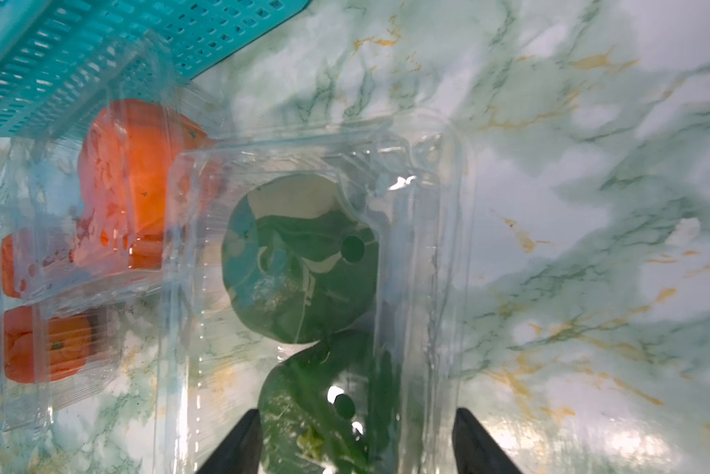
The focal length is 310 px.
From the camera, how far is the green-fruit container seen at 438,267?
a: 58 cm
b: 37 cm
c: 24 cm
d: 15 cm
d: 15 cm
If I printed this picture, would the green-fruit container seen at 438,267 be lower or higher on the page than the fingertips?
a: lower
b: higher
b: higher
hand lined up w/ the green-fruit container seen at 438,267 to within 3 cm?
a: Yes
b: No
b: No
